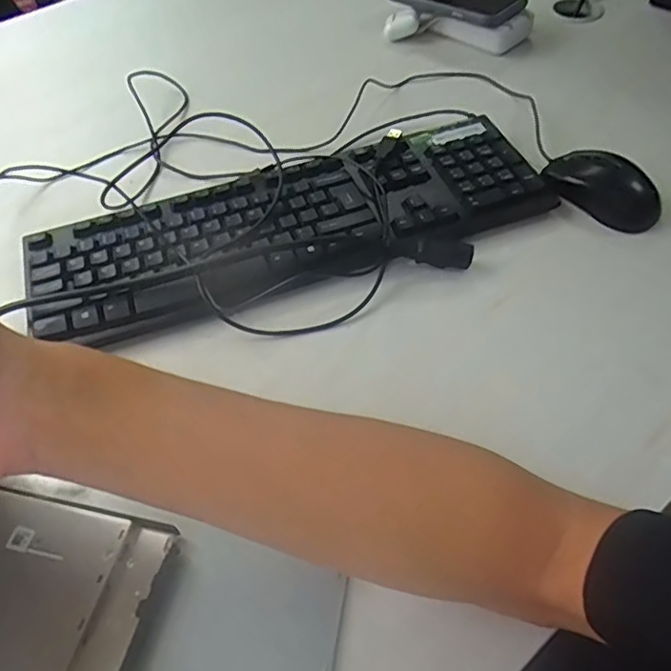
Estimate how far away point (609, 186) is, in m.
0.51
